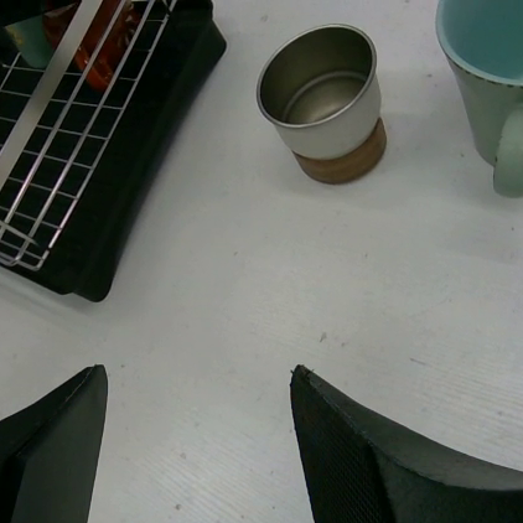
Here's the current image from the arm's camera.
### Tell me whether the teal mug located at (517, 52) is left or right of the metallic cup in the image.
right

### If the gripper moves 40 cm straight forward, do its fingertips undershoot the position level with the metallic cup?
no

